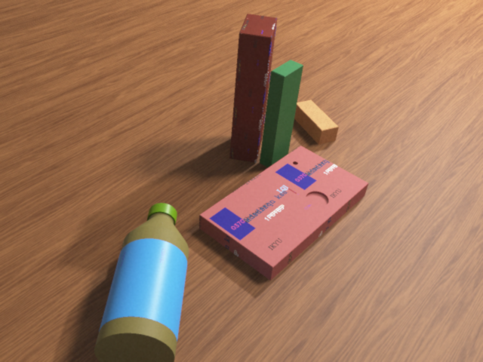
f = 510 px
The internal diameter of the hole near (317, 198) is 2.7cm.
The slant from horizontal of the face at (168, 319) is 51°.
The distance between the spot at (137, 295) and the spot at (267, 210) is 20.1cm.
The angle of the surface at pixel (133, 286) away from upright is 78°.
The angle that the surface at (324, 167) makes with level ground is 0°.
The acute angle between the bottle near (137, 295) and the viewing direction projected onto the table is 3°.
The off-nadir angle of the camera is 50°.
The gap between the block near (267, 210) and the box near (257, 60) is 3.2cm.
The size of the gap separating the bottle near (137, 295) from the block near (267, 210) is 2.8cm.
